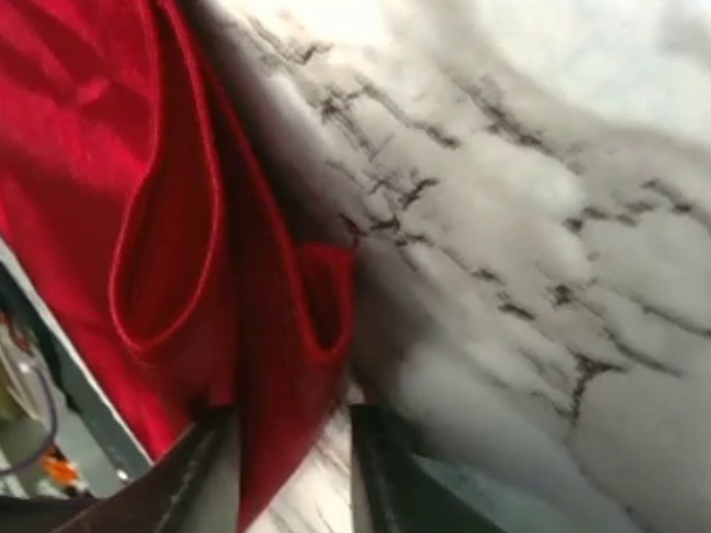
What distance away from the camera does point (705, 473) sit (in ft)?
0.275

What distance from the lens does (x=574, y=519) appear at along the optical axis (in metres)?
0.108

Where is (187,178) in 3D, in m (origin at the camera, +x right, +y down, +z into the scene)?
(-0.028, -0.015, 0.138)

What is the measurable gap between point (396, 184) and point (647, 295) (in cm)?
3.7

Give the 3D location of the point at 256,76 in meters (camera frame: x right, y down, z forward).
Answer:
(-0.014, -0.027, 0.120)

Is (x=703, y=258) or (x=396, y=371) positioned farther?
(x=396, y=371)

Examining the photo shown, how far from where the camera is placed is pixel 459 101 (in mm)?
87

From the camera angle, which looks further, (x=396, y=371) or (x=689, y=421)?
(x=396, y=371)

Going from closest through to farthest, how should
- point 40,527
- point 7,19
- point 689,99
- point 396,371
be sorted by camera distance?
point 689,99 < point 396,371 < point 7,19 < point 40,527

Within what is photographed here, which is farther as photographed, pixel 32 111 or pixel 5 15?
pixel 32 111

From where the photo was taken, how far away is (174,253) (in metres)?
0.145

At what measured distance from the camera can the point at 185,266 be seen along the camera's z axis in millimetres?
145

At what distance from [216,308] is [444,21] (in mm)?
76

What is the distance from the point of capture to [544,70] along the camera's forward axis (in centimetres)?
7.5

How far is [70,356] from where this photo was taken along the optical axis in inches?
19.24

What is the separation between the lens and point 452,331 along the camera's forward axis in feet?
0.362

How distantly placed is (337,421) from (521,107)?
9.7 centimetres

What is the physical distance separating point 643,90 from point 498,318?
0.039m

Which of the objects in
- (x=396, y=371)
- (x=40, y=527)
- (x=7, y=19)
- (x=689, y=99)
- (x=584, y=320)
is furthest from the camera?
(x=40, y=527)

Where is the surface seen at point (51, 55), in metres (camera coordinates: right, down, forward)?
(-0.071, -0.049, 0.192)

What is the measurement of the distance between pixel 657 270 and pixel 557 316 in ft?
0.055

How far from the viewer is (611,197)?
76 mm
